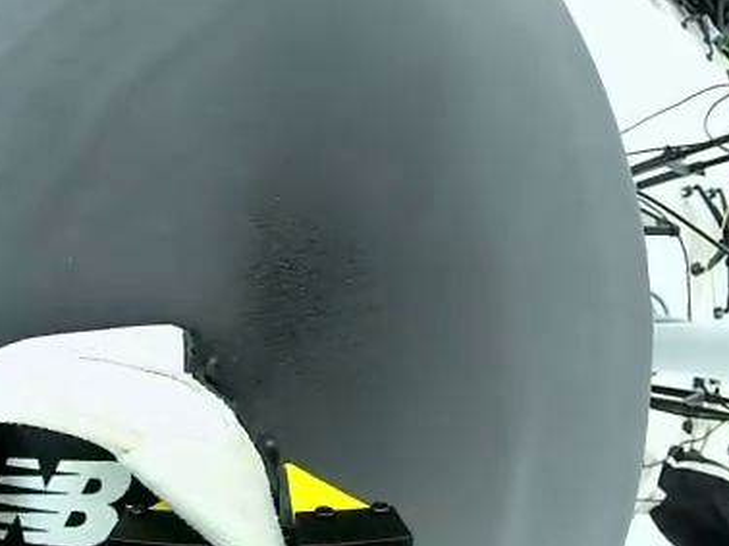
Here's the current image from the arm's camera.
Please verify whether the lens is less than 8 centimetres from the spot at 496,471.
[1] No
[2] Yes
1
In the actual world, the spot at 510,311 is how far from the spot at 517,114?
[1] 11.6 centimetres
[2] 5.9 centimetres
1
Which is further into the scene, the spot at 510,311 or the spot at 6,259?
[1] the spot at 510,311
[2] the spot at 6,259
1
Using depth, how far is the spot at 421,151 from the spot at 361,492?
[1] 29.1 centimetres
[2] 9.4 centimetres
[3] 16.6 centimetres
3
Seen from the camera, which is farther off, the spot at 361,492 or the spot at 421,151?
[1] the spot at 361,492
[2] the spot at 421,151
2
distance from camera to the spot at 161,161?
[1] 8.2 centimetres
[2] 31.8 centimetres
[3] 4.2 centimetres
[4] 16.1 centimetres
4
